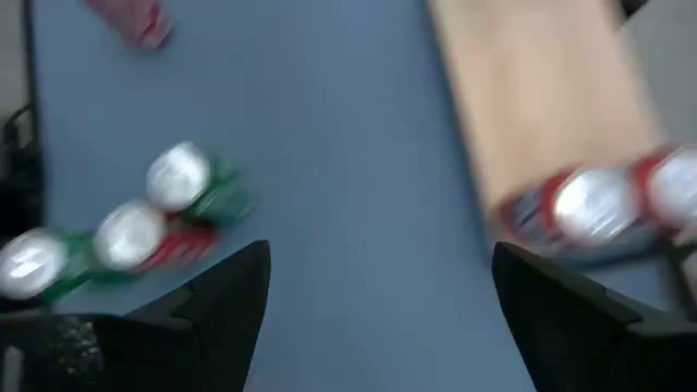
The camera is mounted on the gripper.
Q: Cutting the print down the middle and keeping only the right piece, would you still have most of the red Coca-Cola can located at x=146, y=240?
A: No
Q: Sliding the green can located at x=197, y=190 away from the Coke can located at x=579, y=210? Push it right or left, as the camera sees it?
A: Left
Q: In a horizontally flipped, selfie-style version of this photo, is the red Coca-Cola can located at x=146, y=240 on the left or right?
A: Right
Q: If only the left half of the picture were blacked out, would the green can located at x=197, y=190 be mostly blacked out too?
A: Yes
